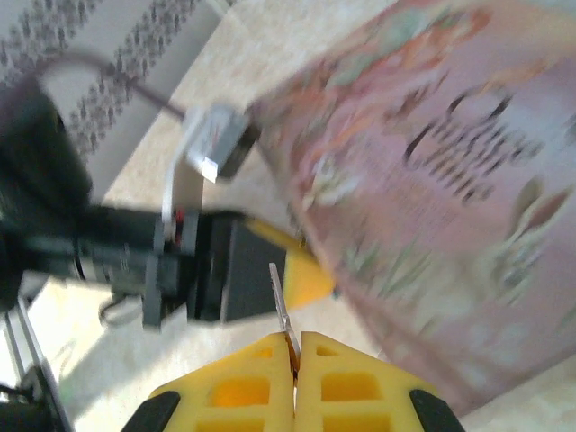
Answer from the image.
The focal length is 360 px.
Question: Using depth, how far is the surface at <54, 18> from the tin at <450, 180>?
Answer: Approx. 71.2 centimetres.

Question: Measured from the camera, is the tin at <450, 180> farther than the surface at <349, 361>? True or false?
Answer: True.

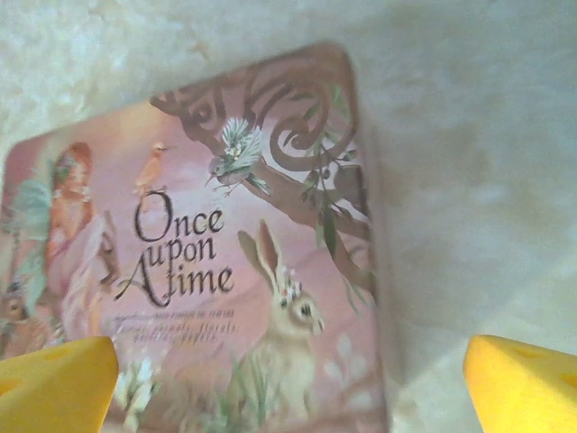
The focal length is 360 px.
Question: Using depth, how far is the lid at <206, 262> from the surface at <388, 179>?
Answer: Approx. 12.6 centimetres.

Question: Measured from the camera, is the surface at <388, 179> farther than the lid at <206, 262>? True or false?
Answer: True.

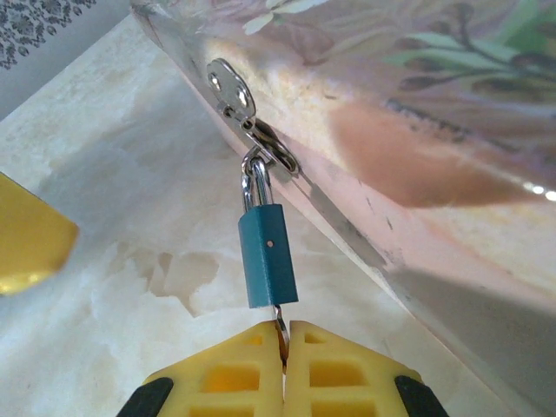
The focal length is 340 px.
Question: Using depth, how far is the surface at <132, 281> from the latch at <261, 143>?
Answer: Approx. 11.7 centimetres.

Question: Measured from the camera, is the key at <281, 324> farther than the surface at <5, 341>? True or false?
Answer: False.

